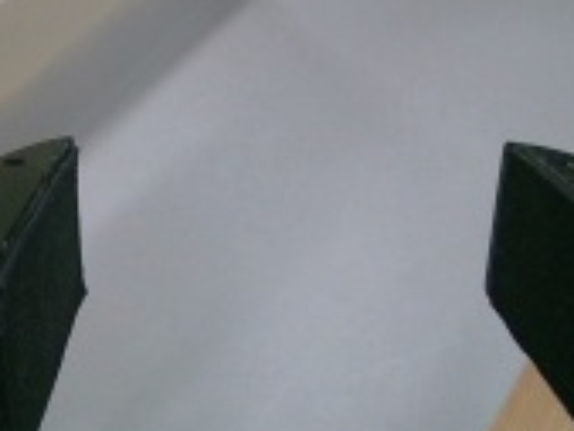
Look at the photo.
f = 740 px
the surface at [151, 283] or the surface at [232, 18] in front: The surface at [151, 283]
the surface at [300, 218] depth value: 194 millimetres
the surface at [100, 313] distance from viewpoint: 164 millimetres
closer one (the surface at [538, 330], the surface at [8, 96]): The surface at [538, 330]
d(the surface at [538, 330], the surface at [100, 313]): 99 millimetres
